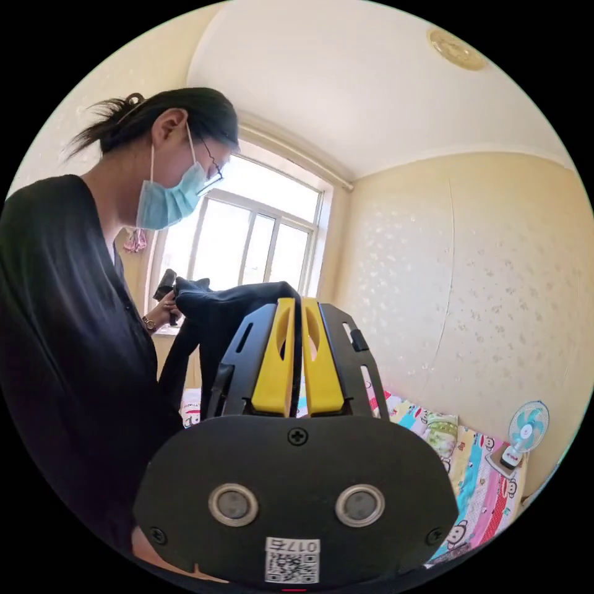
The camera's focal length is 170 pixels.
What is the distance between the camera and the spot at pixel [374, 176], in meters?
1.705 m.
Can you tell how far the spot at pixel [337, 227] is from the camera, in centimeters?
206.3 cm.
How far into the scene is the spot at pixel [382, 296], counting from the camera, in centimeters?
169.0 cm.
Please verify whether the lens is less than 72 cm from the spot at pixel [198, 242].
No.
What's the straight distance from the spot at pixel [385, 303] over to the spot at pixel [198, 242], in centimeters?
197.5 cm.
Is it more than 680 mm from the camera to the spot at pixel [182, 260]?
Yes.
